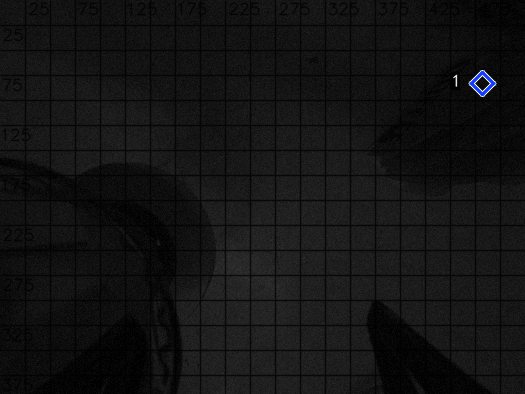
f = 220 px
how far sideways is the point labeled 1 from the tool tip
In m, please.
0.157 meters right

